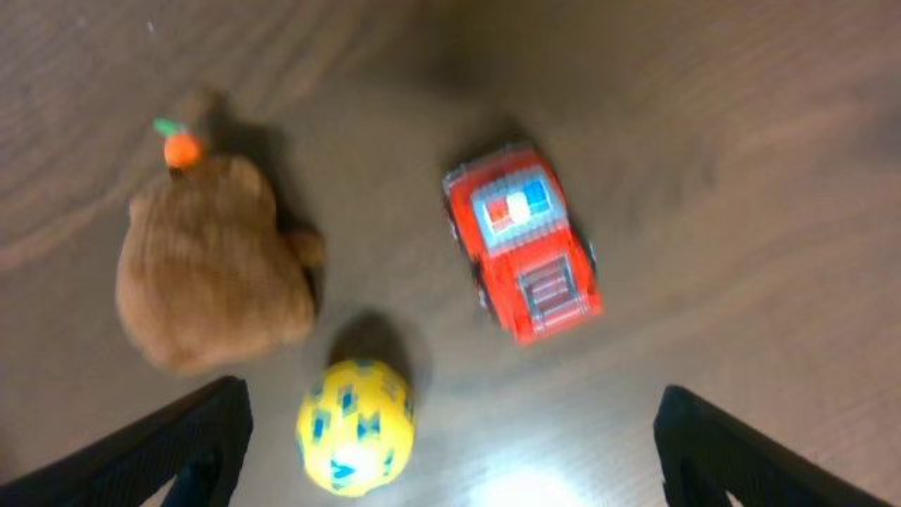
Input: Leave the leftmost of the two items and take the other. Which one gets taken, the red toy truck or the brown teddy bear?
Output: The red toy truck.
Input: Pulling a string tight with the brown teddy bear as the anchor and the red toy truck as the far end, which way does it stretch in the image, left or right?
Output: Right.
